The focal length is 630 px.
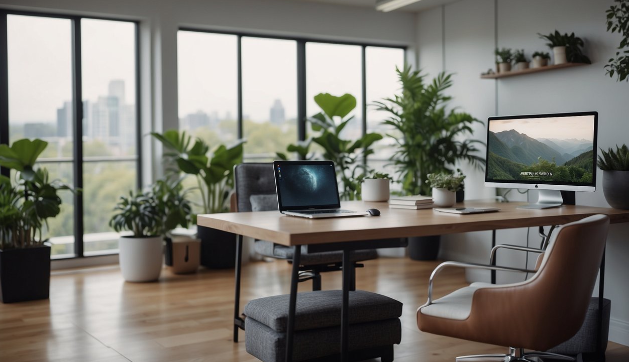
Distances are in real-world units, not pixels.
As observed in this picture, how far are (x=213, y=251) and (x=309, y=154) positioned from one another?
1510 millimetres

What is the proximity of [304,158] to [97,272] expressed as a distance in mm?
2205

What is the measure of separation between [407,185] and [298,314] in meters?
3.56

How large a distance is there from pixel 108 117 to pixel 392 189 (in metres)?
3.06

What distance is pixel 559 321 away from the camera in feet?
7.84

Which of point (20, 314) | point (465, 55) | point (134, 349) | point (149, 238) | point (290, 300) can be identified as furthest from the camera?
point (465, 55)

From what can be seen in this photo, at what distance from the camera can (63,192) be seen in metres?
5.79

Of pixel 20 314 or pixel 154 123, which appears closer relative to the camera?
pixel 20 314

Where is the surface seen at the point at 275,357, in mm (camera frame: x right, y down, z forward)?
(-180, 803, 2884)

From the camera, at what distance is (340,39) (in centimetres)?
697

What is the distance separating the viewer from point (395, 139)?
6200 mm

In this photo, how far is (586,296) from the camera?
247 cm

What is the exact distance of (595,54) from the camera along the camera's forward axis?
4915 millimetres

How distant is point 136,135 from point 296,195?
11.3 ft

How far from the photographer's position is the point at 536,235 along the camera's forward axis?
4445 mm

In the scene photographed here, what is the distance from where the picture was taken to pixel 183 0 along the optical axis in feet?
19.7

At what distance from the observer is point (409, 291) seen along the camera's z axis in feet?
16.2

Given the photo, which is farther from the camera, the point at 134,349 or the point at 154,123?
the point at 154,123

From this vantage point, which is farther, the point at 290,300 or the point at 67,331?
the point at 67,331

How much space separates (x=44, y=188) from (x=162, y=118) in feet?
4.97

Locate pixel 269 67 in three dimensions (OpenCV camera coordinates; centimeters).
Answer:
(-48, -120, 669)

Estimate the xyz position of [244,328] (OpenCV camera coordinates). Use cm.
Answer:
(-37, 78, 336)

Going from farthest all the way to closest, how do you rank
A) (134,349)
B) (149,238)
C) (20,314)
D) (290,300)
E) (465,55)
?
1. (465,55)
2. (149,238)
3. (20,314)
4. (134,349)
5. (290,300)
